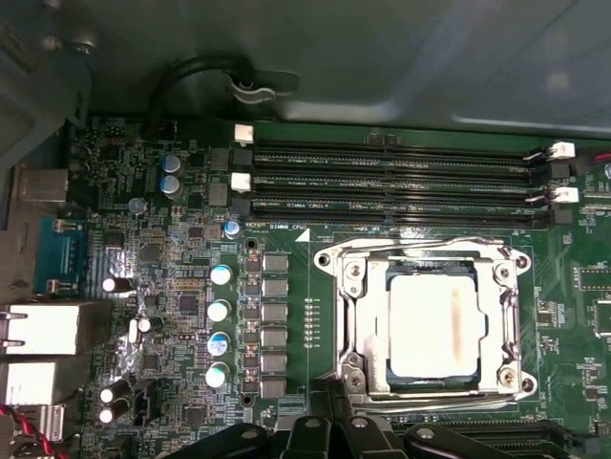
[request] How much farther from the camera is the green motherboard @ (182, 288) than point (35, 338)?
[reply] around 3.5 cm
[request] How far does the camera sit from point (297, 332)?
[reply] around 16.4 cm
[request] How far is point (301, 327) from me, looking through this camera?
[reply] around 16.4 cm
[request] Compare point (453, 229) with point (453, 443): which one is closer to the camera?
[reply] point (453, 443)
